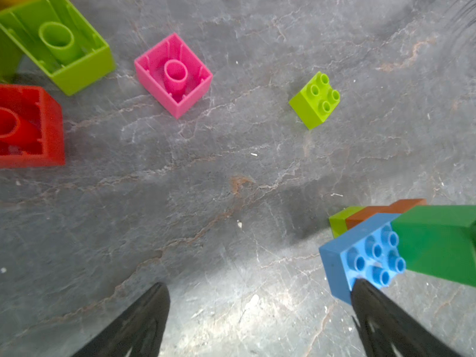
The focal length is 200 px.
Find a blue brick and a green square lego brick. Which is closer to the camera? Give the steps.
Blue brick: at (362, 254), depth ≈ 12.0 cm
Green square lego brick: at (314, 102), depth ≈ 16.9 cm
Depths: 12.0 < 16.9
Closer: blue brick
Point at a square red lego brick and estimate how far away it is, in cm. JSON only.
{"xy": [25, 113], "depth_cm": 9.8}
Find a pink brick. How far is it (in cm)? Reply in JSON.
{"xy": [173, 75], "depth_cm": 12.8}
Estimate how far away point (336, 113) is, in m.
0.205
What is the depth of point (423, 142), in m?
0.266
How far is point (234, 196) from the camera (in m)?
0.151
